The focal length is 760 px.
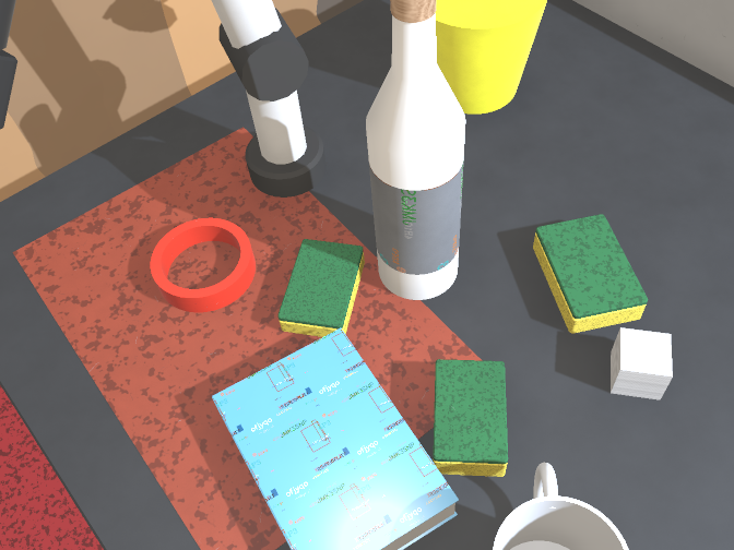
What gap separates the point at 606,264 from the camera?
0.68 m

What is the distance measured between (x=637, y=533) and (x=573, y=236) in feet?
0.87

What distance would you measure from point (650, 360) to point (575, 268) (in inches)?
4.33

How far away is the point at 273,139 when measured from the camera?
2.435 ft

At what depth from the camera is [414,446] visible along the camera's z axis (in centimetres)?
58.2

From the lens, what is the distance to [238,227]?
0.74 meters

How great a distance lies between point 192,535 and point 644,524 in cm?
34.5

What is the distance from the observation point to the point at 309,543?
0.54 m

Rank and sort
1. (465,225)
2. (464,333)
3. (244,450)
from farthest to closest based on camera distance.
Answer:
(465,225)
(464,333)
(244,450)

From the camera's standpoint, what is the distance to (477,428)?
589 mm

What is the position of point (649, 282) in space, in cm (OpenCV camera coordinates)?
(26.2, 0.7, 69.9)

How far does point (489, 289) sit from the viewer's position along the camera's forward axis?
705 mm

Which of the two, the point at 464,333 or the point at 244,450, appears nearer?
the point at 244,450

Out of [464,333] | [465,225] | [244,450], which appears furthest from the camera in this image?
[465,225]

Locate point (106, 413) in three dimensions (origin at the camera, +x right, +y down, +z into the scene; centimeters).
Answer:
(-22.4, 11.9, 65.6)

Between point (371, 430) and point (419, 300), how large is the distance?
0.15 meters

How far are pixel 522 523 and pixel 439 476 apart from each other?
73 millimetres

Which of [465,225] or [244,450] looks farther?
[465,225]

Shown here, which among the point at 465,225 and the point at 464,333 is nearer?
the point at 464,333

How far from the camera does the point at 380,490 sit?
56.4 cm

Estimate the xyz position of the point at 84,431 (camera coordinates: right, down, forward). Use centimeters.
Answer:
(-24.0, 13.3, 64.7)

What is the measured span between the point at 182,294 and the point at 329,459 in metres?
0.22

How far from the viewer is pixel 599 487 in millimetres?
589
